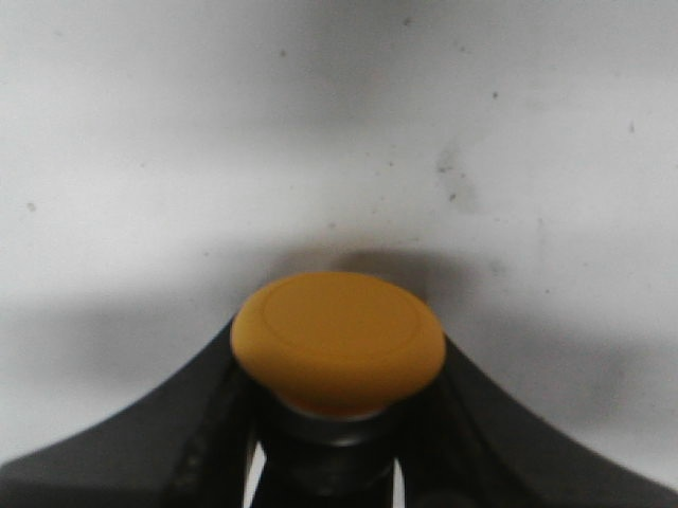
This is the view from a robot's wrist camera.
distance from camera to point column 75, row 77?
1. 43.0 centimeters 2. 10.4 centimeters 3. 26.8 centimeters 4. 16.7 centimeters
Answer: 2.
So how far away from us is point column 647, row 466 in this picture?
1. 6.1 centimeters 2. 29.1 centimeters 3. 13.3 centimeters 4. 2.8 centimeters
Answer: 3.
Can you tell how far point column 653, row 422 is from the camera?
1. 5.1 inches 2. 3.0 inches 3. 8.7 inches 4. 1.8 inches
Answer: 1.
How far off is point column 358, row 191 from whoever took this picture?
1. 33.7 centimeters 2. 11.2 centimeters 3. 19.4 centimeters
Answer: 2.
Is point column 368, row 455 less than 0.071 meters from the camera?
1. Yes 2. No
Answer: 2.
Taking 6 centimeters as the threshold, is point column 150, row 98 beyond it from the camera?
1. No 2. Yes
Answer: 2.
